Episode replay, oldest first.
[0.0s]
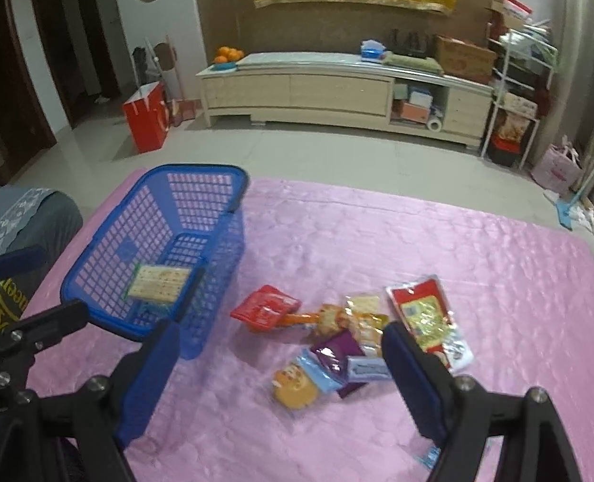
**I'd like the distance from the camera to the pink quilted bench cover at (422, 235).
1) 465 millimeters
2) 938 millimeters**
1) 465 millimeters

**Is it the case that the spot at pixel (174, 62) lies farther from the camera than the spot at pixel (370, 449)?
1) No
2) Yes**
2) Yes

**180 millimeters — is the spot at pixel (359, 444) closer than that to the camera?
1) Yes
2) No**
2) No

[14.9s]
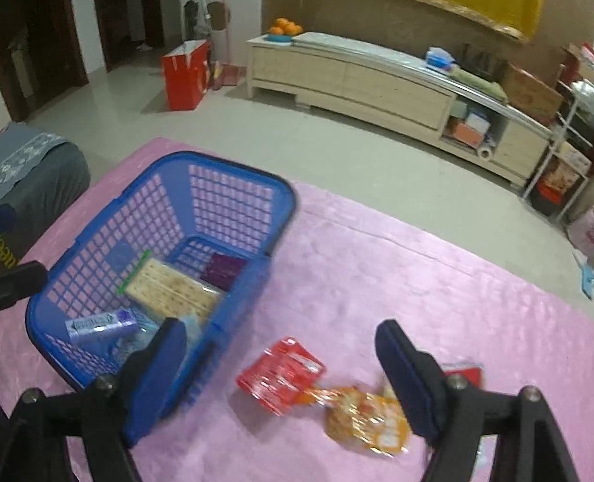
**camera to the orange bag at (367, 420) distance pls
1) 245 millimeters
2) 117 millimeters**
1) 245 millimeters

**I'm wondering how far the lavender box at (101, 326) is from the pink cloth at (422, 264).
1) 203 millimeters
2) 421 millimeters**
2) 421 millimeters

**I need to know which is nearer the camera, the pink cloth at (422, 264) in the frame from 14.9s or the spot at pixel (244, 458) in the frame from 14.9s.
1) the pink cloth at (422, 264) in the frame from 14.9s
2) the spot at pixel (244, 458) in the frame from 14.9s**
2) the spot at pixel (244, 458) in the frame from 14.9s

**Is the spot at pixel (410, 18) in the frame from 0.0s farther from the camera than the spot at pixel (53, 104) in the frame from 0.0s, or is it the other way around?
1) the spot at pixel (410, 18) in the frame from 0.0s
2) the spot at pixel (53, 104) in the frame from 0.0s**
2) the spot at pixel (53, 104) in the frame from 0.0s

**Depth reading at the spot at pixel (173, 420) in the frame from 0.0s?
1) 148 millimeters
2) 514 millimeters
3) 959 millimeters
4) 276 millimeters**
4) 276 millimeters

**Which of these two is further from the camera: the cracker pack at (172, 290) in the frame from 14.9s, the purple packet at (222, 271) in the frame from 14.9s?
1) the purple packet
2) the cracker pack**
1) the purple packet

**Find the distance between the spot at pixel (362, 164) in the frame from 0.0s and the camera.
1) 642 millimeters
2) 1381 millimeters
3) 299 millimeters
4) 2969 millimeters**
2) 1381 millimeters

